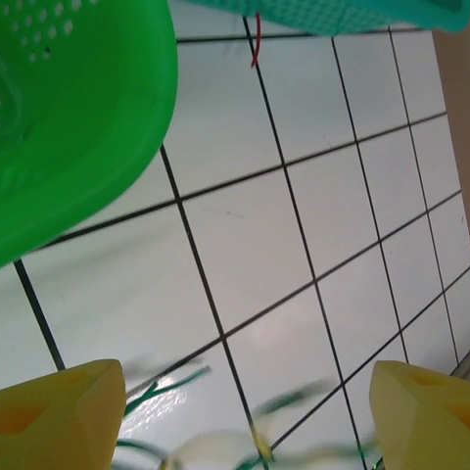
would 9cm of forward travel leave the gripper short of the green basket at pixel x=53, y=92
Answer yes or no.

yes

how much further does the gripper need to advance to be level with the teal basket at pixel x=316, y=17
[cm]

approximately 25.4cm

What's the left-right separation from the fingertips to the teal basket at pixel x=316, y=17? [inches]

2.0in right

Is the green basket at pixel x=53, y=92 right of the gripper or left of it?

left

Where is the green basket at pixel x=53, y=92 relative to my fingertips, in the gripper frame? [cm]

9.1cm left; 5.3cm up; 12.4cm forward

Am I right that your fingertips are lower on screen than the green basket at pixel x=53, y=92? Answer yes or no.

yes

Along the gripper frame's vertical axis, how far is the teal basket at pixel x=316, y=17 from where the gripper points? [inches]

3.6in up

